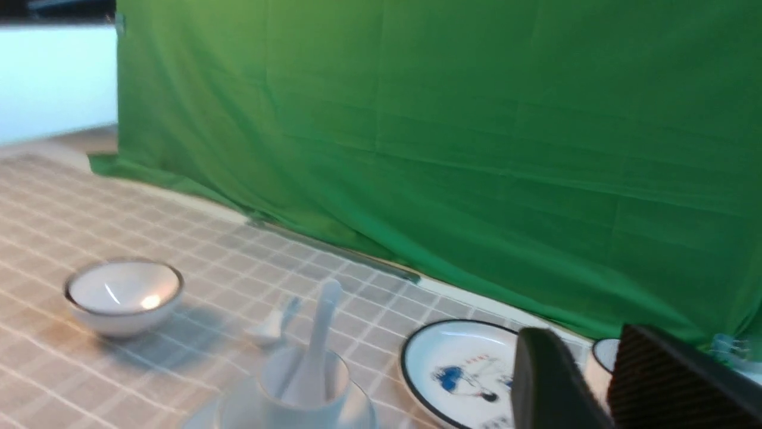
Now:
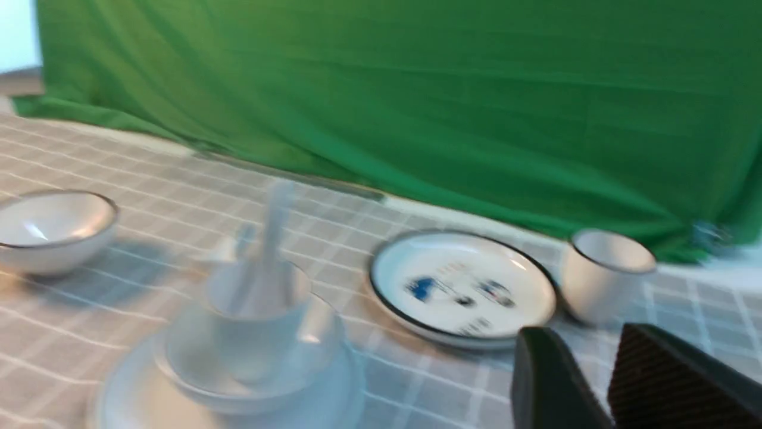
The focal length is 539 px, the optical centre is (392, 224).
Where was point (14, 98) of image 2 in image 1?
[90, 156]
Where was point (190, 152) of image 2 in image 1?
[245, 220]
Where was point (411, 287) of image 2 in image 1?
[438, 375]
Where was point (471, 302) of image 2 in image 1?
[495, 397]
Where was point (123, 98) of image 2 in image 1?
[190, 165]
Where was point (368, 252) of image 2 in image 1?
[400, 335]
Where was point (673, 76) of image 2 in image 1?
[696, 196]
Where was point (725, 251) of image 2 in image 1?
[744, 364]
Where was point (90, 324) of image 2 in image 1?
[152, 388]
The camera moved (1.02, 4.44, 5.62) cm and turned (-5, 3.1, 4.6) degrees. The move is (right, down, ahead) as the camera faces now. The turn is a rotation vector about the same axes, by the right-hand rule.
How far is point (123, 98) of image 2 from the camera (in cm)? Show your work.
Same point in image 1: (190, 165)
Lens distortion: small
With the camera's turn undone = (190, 165) rotated by (5, -3.1, -4.6) degrees = (147, 133)
Shift in y = 133 - 98 = 35 px
Pixels from centre = 133 - 224 = -91 px
Depth = (focal length × move down - pixels from centre × move ahead) / shift = (539 × 4.44 - (-91) × 5.62) / 35 = (2393.16 - (-511.42)) / 35 = 2904.58 / 35 = 83.0 cm
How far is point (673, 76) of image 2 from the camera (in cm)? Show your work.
Same point in image 1: (696, 196)
Lens distortion: small
With the camera's turn undone = (696, 196) rotated by (5, -3.1, -4.6) degrees = (657, 127)
Shift in y = 127 - 76 = 51 px
Pixels from centre = 127 - 224 = -97 px
Depth = (focal length × move down - pixels from centre × move ahead) / shift = (539 × 4.44 - (-97) × 5.62) / 51 = (2393.16 - (-545.14)) / 51 = 2938.3 / 51 = 57.6 cm
